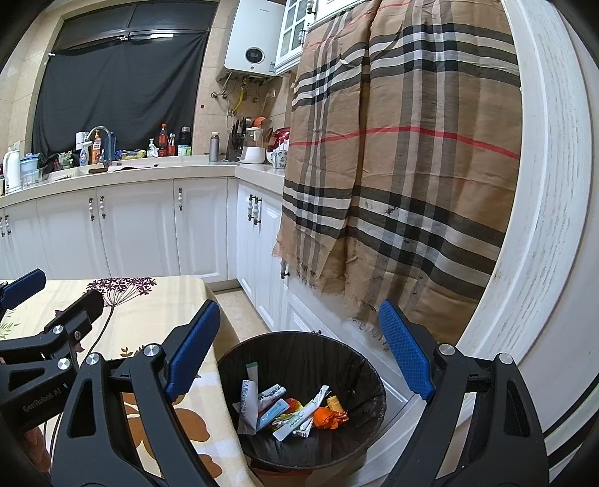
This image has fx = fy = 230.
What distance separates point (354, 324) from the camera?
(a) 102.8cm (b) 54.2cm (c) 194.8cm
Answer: (b)
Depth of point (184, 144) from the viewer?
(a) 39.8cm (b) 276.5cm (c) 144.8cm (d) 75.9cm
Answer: (c)
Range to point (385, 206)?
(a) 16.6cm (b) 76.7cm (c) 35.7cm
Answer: (c)
